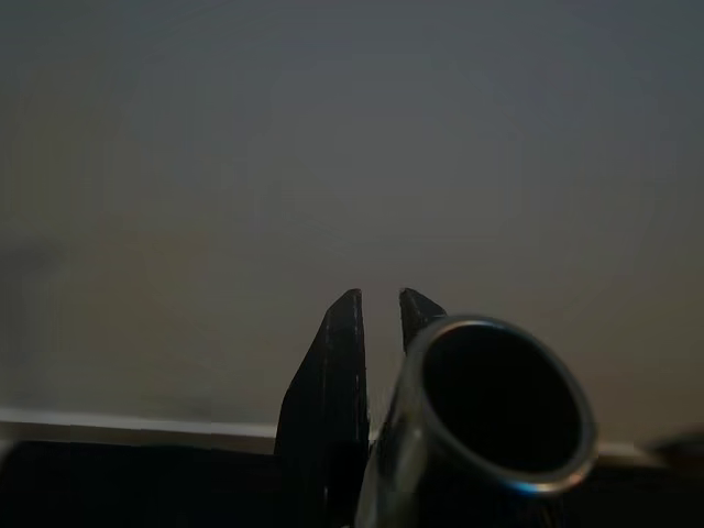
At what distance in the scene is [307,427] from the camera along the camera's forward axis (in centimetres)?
6.6

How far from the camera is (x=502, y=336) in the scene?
0.06 meters

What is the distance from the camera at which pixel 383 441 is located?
0.198 ft
